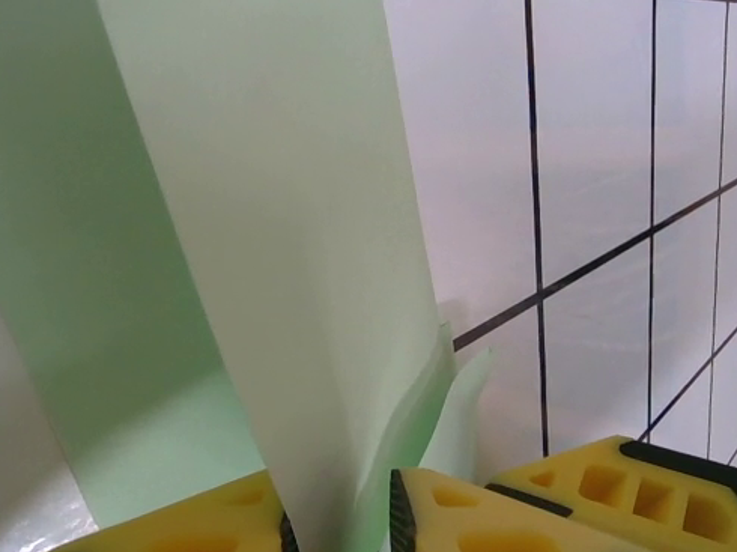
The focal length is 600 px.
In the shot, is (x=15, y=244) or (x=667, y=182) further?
(x=667, y=182)

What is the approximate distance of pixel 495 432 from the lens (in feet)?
0.632

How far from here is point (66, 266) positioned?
3.62 inches

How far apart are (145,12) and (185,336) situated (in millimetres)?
55

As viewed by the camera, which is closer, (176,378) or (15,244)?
(15,244)

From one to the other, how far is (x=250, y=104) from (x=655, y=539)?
0.130 m

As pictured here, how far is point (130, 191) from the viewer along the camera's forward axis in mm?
98

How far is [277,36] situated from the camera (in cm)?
10.5

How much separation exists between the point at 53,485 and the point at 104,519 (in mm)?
12

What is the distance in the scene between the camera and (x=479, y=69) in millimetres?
164

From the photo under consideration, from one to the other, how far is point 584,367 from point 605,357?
1.9cm

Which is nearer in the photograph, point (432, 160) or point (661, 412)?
point (432, 160)

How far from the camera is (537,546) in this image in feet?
0.228

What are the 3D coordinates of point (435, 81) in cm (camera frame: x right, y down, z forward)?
(1.7, -4.9, 15.2)

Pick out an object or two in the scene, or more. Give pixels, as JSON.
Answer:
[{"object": "pale green paper", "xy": [254, 214]}]

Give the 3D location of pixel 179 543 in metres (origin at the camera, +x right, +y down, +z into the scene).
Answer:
(-0.022, 0.032, 0.069)

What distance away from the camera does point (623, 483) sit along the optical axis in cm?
15.3

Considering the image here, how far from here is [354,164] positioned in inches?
5.00
